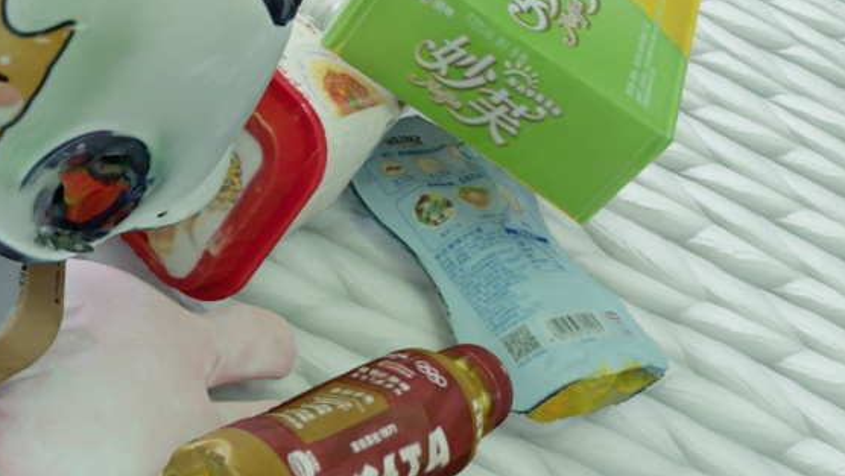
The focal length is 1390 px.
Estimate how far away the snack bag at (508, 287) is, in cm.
70.8
